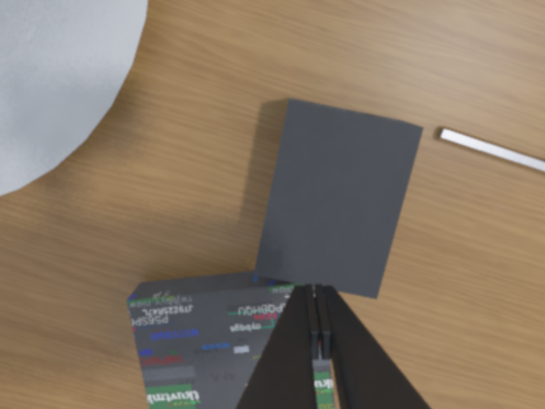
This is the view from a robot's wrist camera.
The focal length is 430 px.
The real-world distance between the spot at (291, 79) and the box located at (210, 352) is approximately 133 millimeters.
The real-world distance between the hex key located at (517, 155) and the spot at (249, 48) is approximately 129 millimeters.
The real-world distance between the block located at (336, 197) and the spot at (278, 308) is approximately 62 millimeters.
The real-world distance between the spot at (250, 268) and the spot at (475, 181) is approximately 116 millimeters.
The real-world distance between the spot at (248, 71) and the spot at (24, 37) is approximately 101 millimeters.
The camera depth at the hex key located at (517, 155) is 193 millimeters.
Given the box located at (210, 352) and the block located at (336, 197), the farther one from the lens is the box.
Along the camera's viewing axis, the spot at (291, 79) is 194 millimeters out.
